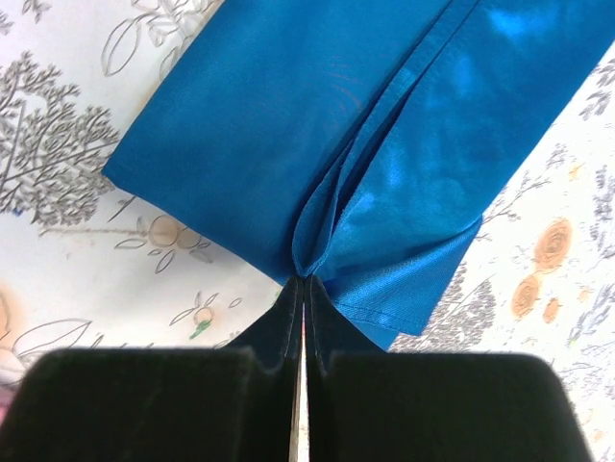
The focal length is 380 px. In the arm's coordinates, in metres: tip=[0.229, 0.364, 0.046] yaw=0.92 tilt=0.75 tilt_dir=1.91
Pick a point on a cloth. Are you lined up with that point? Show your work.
Cloth: at (330, 122)
Spot straight below the gripper: (285, 268)
Error right in the picture ≈ 0.023 m
Error up in the picture ≈ 0.061 m
Picture right, in the arm's axes = (cos(yaw), sin(yaw)) = (cos(0.92), sin(0.92)) = (0.606, 0.796)
Picture up, in the arm's axes = (-sin(yaw), cos(yaw)) = (-0.796, 0.606)
Move = error right * picture right + error up * picture up = 0.023 * (0.606, 0.796) + 0.061 * (-0.796, 0.606) = (-0.035, 0.055) m
New position = tip + move = (0.229, 0.364) + (-0.035, 0.055) = (0.194, 0.419) m
Distance to move = sqrt((-0.035)^2 + 0.055^2) = 0.065 m
Lined up (within 0.02 m)? 0.065 >= 0.02, so no
